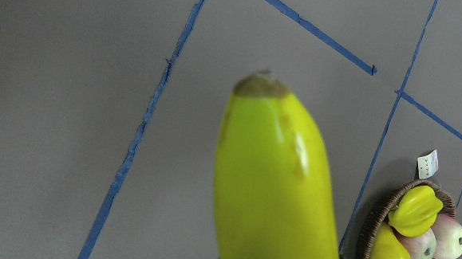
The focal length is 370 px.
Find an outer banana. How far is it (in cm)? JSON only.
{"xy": [274, 206], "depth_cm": 13.1}
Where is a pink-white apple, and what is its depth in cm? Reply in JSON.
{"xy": [449, 232], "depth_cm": 67.4}
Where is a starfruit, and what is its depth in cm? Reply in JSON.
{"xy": [413, 214], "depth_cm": 57.3}
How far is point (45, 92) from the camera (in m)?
0.29
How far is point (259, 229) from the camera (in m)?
0.13
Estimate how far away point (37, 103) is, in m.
0.29
